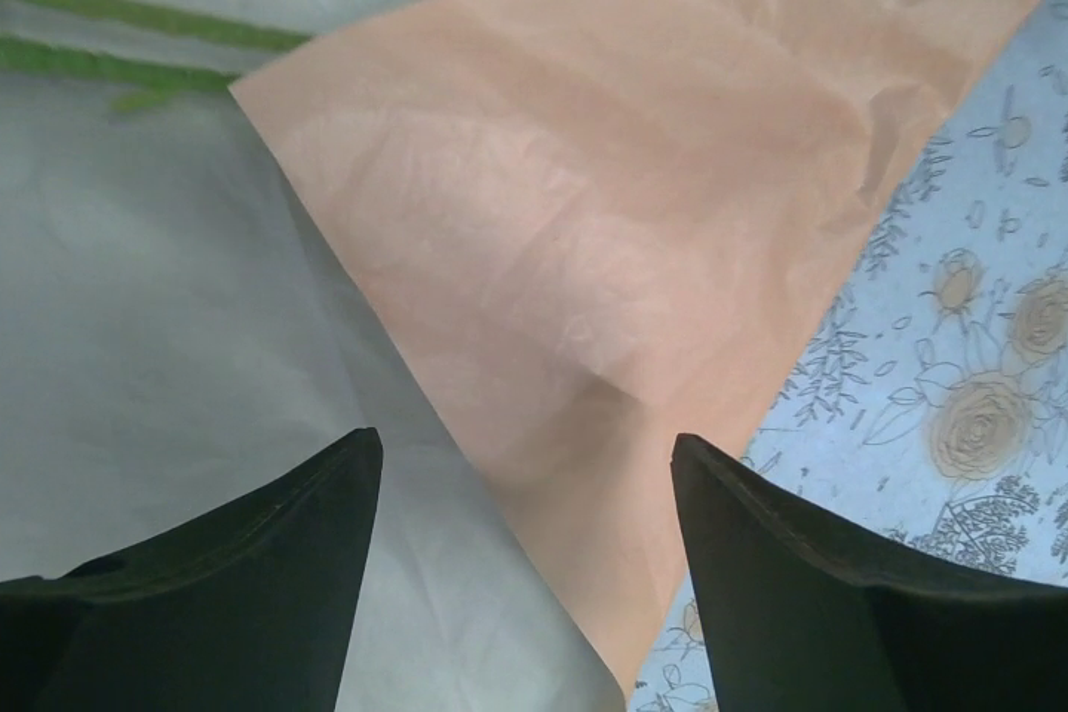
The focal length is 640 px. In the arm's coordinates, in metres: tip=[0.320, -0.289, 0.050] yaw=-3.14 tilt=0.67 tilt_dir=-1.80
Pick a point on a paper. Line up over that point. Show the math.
Paper: at (594, 174)
Spot straight below the gripper: (510, 403)
Error right in the image ≈ 0.021 m
Error up in the image ≈ 0.062 m
Image right, in the arm's axes = (cos(yaw), sin(yaw)) = (cos(-3.14), sin(-3.14)) = (-1.000, -0.002)
Image up, in the arm's axes = (-sin(yaw), cos(yaw)) = (0.002, -1.000)
Move = error right * image right + error up * image up = 0.021 * (-1.000, -0.002) + 0.062 * (0.002, -1.000) = (-0.021, -0.062) m
New position = tip + move = (0.320, -0.289) + (-0.021, -0.062) = (0.299, -0.351) m
Distance to move = sqrt((-0.021)^2 + (-0.062)^2) = 0.065 m
Lined up to begin with (within 0.02 m)? 0.065 >= 0.02, so no
